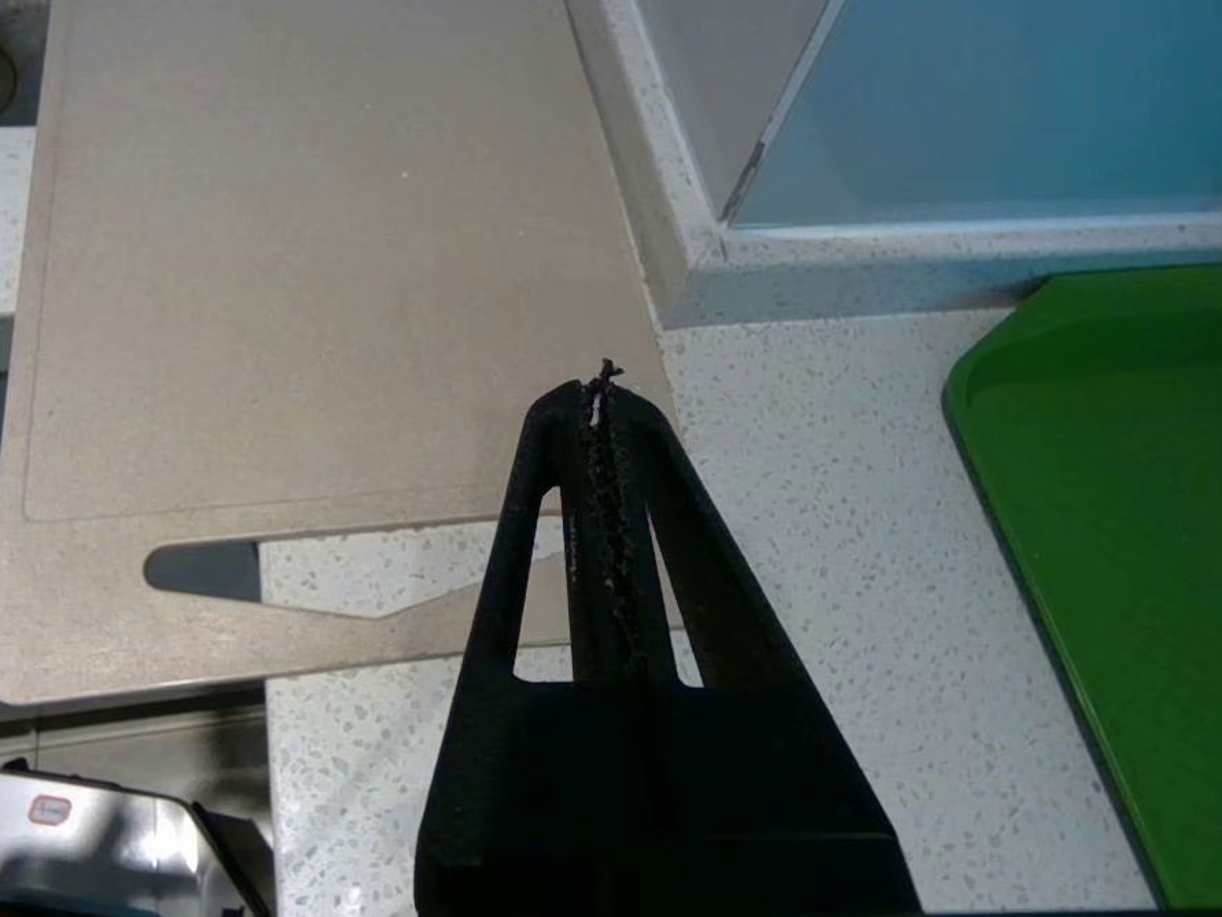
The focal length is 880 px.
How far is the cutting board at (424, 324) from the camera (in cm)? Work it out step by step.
Actual span: about 24.4 cm
Edges: (15, 324), (650, 324)
Span in pixels = 650 - 15 = 635 px
Distance = focal length * actual span / span in pixels = 880 * 24.4 / 635 = 33.8 cm
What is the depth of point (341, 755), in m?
0.277
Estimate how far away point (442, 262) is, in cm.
36.5
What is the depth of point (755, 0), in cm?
29.8
